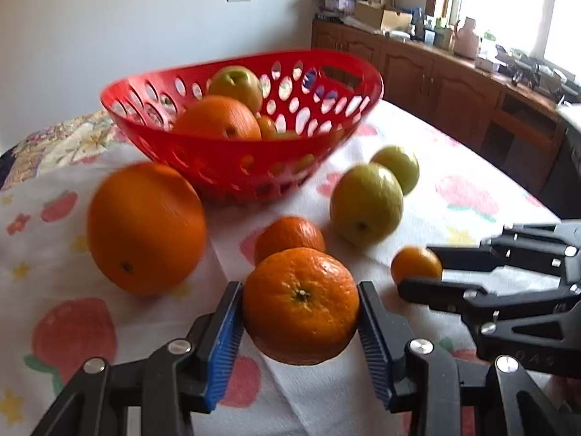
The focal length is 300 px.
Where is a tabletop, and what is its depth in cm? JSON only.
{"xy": [306, 425], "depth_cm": 12.4}
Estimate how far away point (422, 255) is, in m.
0.176
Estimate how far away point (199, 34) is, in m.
1.634
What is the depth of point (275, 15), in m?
1.790
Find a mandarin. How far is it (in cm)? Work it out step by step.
Location: (301, 304)
Endpoints: (242, 306), (359, 306)
Size in pixels = 359 - 242 = 117 px
Real size: about 4.1 cm
Distance = focal length * real size / size in pixels = 300 * 4.1 / 117 = 10.5 cm
